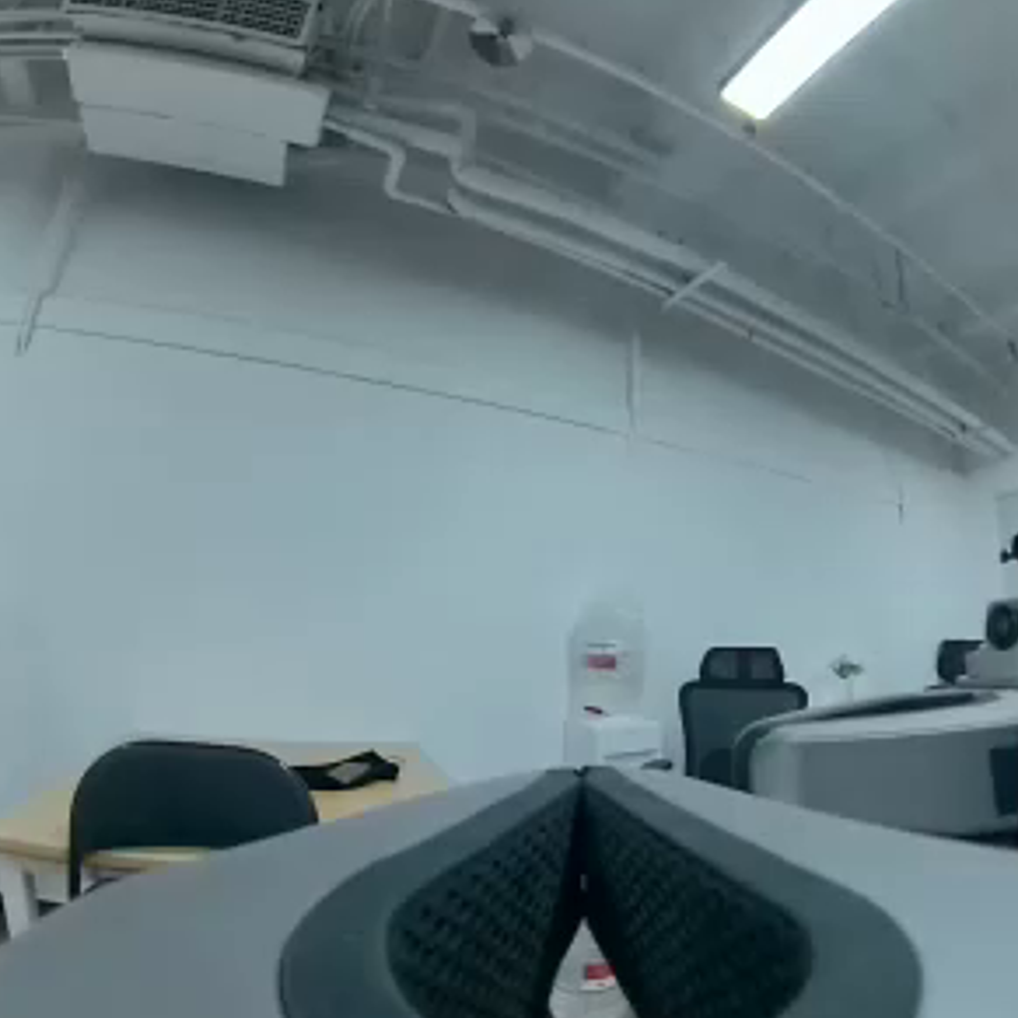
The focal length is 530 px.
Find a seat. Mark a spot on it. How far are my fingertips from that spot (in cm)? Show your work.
Where the fingertips would meet: at (620, 770), depth ≈ 11.0 cm
Seat: at (739, 683), depth ≈ 222.9 cm
Ahead = object depth − fingertip depth = 222.9 − 11.0 = 211.9 cm
Right of the fingertips ≈ 67.8 cm
Down from the fingertips ≈ 63.8 cm
Straight-line distance = √(ahead² + right² + down²) = √(211.9² + 67.8² + 63.8²) = 231.4 cm
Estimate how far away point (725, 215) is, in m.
2.763
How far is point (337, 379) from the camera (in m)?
2.037
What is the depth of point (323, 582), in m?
1.890
